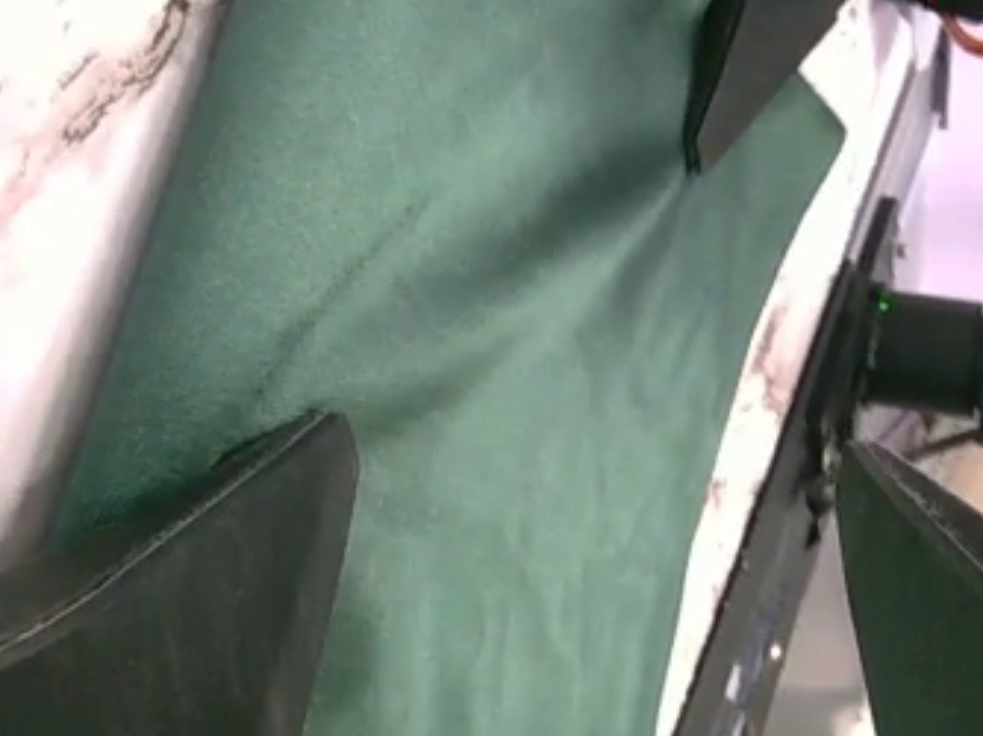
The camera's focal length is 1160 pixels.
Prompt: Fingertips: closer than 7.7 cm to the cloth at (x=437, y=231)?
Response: Yes.

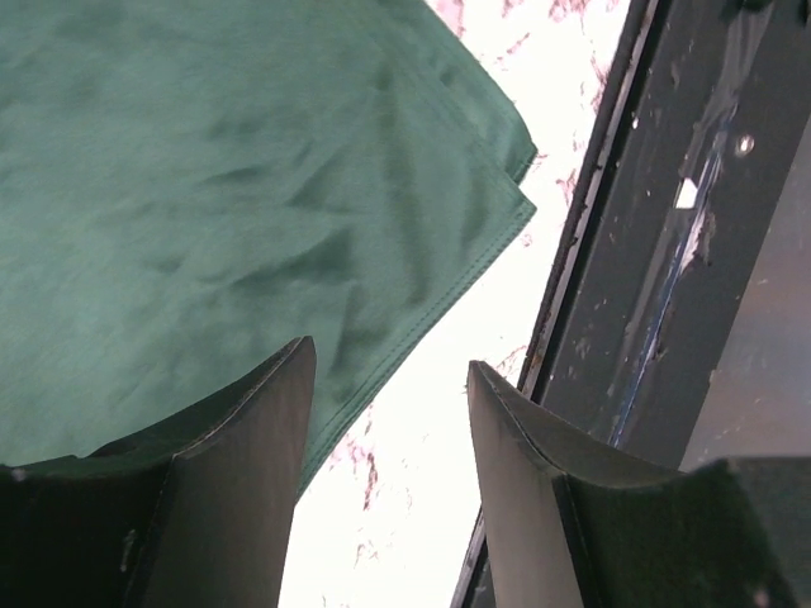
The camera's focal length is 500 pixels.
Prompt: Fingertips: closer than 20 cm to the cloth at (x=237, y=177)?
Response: Yes.

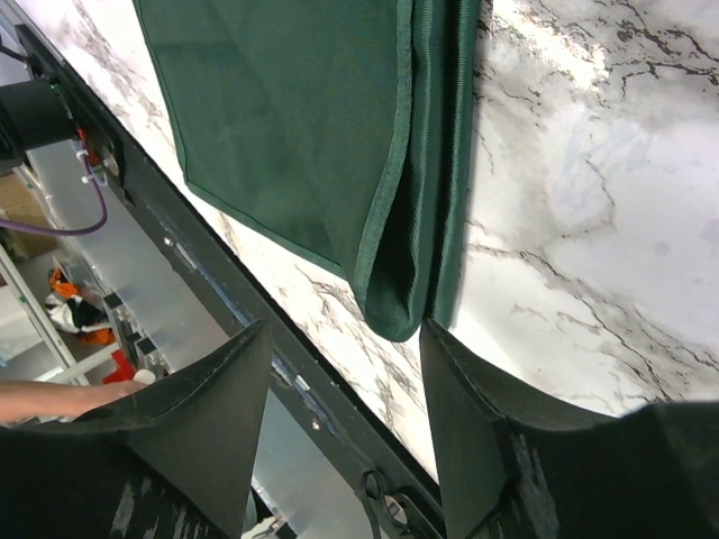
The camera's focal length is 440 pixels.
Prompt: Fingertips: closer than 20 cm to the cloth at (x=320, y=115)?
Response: Yes.

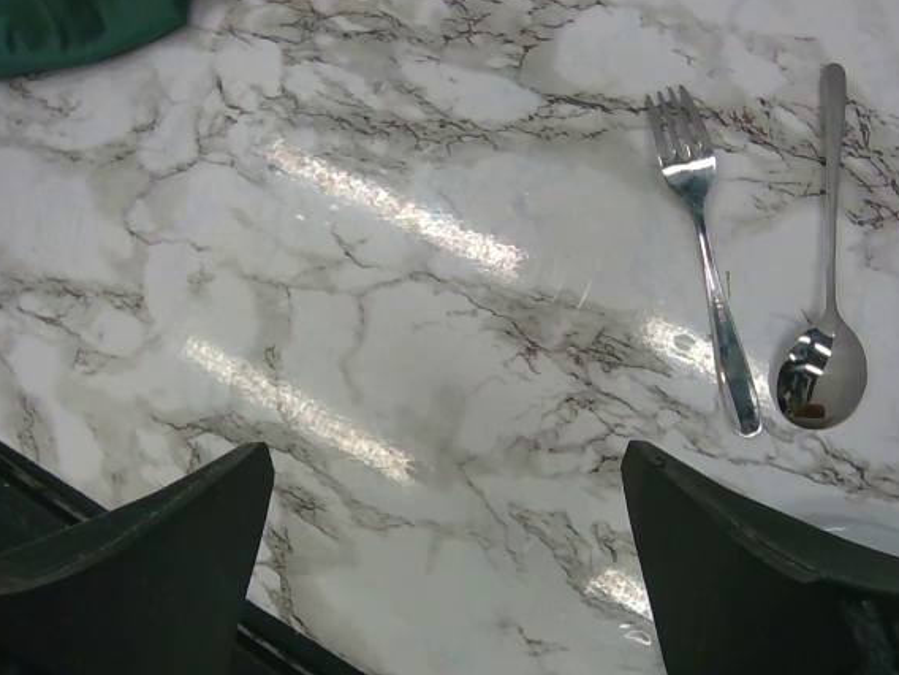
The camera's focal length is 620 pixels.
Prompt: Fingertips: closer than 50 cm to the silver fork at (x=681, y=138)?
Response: Yes.

